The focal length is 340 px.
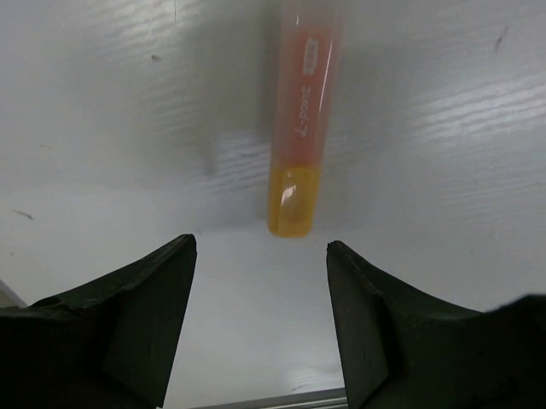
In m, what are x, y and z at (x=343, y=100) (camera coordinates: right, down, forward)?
(0.031, -0.048, 0.149)

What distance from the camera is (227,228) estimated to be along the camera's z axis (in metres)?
0.190

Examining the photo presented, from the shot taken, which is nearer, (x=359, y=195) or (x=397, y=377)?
(x=397, y=377)

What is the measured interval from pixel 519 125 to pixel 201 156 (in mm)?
153

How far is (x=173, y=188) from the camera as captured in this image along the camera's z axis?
6.86 inches

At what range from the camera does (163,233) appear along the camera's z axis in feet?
0.628

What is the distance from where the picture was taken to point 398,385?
0.224 feet

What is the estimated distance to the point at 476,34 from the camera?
0.134m

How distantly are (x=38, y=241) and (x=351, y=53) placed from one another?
19.7cm

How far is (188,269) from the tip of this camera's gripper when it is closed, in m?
0.032

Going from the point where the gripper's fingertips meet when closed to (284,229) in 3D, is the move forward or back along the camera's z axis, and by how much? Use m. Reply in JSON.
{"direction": "forward", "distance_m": 0.023}

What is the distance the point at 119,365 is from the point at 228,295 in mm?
145

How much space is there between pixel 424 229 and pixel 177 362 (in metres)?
0.216

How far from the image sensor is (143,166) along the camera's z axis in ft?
0.546

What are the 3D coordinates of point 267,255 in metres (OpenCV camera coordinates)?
(-0.003, 0.029, 0.203)

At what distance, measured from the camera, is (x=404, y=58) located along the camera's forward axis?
0.139 metres

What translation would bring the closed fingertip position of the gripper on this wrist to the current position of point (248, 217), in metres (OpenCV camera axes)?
(-0.007, -0.011, 0.037)

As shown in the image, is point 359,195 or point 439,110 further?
point 359,195

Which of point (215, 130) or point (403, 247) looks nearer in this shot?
point (215, 130)

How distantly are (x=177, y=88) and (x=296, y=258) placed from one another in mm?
117

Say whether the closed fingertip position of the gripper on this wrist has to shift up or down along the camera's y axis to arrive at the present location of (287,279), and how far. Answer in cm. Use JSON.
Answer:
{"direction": "down", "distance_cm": 3.0}

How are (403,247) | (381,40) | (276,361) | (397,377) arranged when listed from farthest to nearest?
(276,361), (403,247), (381,40), (397,377)

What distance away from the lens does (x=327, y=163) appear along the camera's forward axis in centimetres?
16.7

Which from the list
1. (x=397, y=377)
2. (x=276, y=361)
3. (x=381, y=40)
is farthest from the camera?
(x=276, y=361)

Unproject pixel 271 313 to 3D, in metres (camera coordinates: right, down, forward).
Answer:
(-0.001, 0.074, 0.236)

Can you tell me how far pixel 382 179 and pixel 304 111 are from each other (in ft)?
0.200

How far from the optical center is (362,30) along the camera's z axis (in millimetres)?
133
